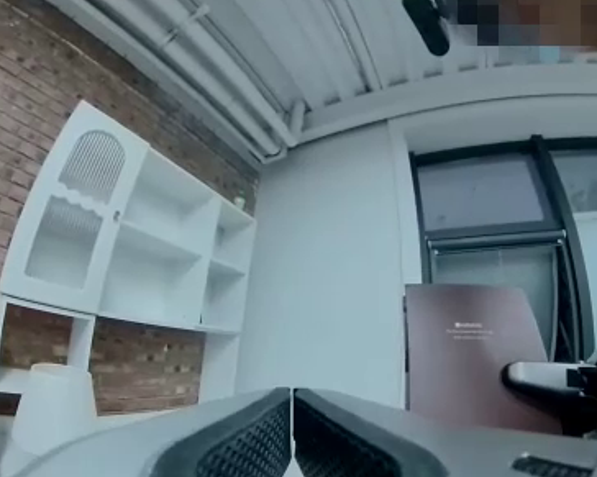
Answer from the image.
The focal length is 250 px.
How far is the book at x=471, y=349 from me, looking through this camera? Round it. about 21 cm
Along the viewing direction, how far away is the spot at pixel x=122, y=176? Round it. about 73 cm
How far off is the spot at pixel x=227, y=361 from whoever took this picture? Round it. about 113 cm
What's the 3D distance the spot at pixel x=204, y=379 to the book at x=471, y=349? Round it. about 135 cm
distance camera the spot at pixel x=281, y=356
Round it. about 132 cm
